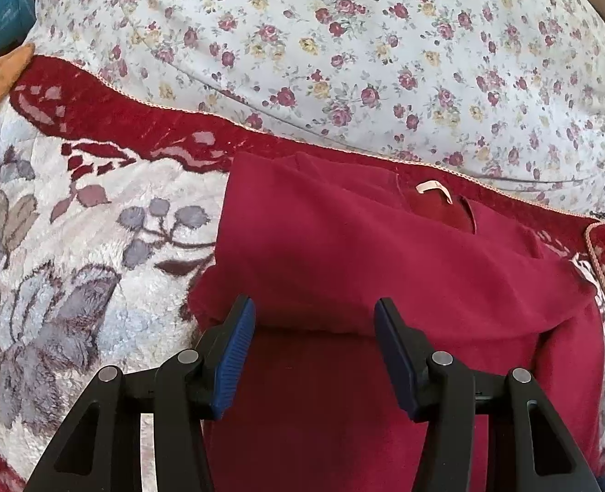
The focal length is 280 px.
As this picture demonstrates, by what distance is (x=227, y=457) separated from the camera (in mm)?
104

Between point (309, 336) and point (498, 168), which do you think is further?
point (498, 168)

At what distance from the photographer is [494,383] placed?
0.213 ft

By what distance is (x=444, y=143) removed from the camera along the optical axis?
347 mm

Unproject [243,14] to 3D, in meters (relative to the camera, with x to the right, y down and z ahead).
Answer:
(-0.083, -0.312, 0.282)

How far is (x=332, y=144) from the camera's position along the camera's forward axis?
14.13 inches

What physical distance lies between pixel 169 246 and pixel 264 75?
25.6cm

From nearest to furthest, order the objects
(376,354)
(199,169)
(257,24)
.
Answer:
(376,354)
(199,169)
(257,24)

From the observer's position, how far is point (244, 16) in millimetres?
283

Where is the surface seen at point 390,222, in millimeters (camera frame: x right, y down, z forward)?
(66, -18, 205)

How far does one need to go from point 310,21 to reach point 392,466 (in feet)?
1.470

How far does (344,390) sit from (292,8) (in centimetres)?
42.1

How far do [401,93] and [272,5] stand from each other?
21.7 centimetres

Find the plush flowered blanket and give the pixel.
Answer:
(64, 267)

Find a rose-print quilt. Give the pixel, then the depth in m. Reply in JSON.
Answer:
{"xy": [340, 42], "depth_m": 0.294}

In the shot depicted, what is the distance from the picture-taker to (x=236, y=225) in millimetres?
183

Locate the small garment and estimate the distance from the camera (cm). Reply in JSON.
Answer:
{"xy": [363, 267], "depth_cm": 17.5}

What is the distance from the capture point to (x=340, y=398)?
0.131 m

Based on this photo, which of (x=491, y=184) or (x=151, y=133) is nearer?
(x=151, y=133)

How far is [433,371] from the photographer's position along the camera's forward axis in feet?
0.237
